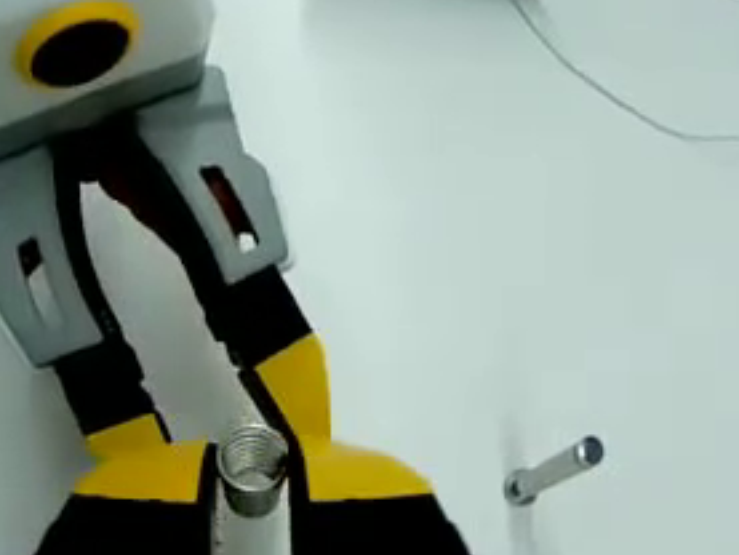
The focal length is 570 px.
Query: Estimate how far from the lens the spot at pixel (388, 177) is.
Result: It's about 0.319 m away.
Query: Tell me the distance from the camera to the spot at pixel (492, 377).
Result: Close to 0.260 m.
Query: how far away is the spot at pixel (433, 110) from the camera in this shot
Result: Depth: 0.361 m.
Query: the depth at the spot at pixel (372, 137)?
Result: I'd estimate 0.336 m.
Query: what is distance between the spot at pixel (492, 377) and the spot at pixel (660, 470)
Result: Approximately 0.106 m.
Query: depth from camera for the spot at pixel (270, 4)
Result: About 0.404 m from the camera.
